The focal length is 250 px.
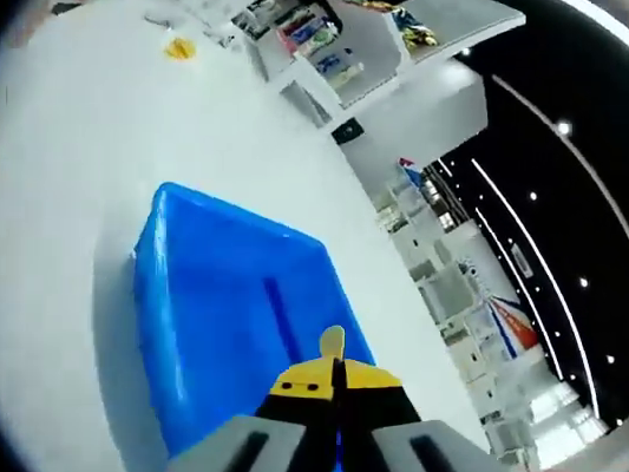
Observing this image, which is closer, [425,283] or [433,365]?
[433,365]

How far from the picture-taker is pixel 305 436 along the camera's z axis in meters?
0.050

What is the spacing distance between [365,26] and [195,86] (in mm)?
924

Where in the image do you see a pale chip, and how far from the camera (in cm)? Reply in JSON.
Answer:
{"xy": [334, 343], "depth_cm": 13.6}

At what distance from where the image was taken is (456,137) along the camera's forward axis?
2865 millimetres

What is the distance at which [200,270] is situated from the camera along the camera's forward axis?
0.655ft

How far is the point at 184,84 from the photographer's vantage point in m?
0.336

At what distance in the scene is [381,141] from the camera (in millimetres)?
2576

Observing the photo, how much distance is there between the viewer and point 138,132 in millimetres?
211

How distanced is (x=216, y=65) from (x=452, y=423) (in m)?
1.080

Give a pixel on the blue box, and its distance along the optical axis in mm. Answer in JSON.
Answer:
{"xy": [233, 296], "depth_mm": 215}

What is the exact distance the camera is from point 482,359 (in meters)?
1.558

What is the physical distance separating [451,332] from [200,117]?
7.499 ft

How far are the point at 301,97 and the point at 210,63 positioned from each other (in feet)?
2.785

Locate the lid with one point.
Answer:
[179, 48]

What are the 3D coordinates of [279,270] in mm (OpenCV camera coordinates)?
(-36, 35, 252)

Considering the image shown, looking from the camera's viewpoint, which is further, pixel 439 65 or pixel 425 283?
pixel 439 65

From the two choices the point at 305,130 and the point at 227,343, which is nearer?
the point at 227,343

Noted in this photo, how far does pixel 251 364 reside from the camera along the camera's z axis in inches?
7.29

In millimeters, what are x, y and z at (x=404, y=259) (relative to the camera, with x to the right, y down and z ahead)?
(834, 216, 2214)
